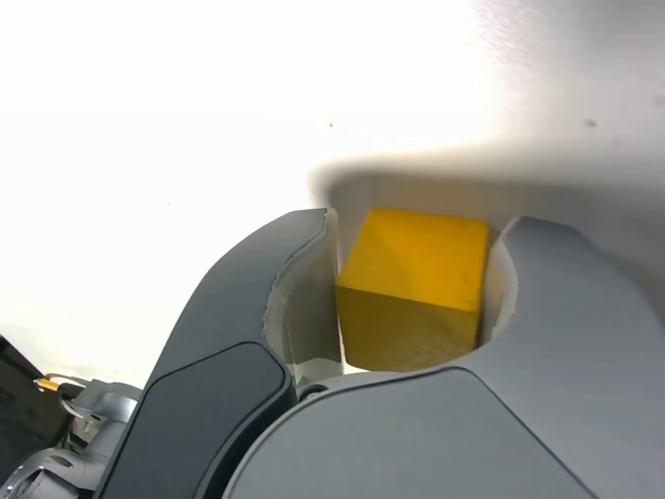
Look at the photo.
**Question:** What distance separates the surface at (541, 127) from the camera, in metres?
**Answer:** 0.107

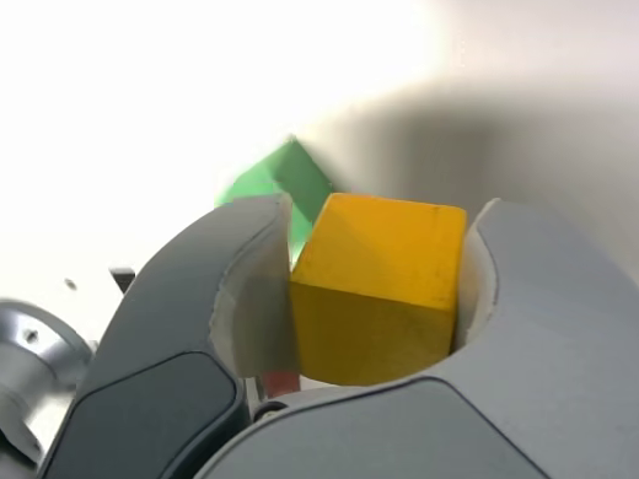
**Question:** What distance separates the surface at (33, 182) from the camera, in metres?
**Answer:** 0.283

